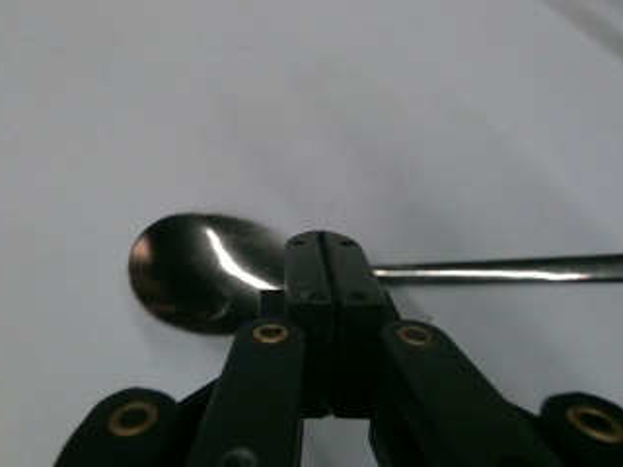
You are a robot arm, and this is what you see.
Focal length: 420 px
Prompt: how far away is the point at 312,154 from the camera in this shot
A) 221 mm
B) 54 mm
C) 87 mm
D) 138 mm
Response: D

Prompt: Given the spoon at 205,271 and the point at 489,259, return the one closer to the camera.
A) the spoon at 205,271
B) the point at 489,259
Response: A

Prompt: I'd like the distance from the camera to the point at 232,294.
A) 20 mm
B) 95 mm
C) 44 mm
Response: B

Prompt: Compared with the point at 524,197, is the point at 355,335 closer to the camera?
A) No
B) Yes
Response: B

Prompt: How much distance separates the camera from the point at 454,314?
A) 70 mm
B) 40 mm
C) 120 mm
D) 207 mm
Response: C

Prompt: please estimate depth for the point at 230,100
A) 70 mm
B) 33 mm
C) 146 mm
D) 306 mm
Response: C

Prompt: Find the distance between the point at 524,197 and the spoon at 205,271.
A) 157 mm
B) 98 mm
Response: B

